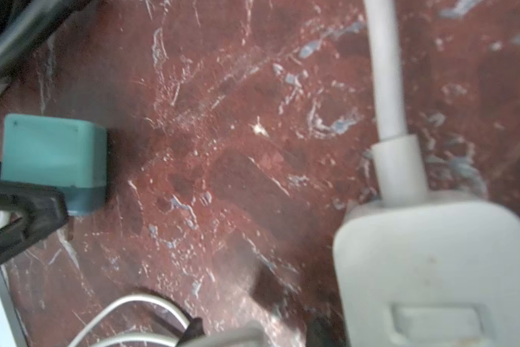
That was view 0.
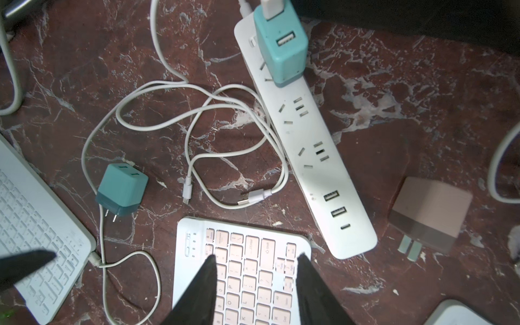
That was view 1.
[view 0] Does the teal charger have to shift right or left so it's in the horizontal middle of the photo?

right

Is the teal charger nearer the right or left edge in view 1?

left

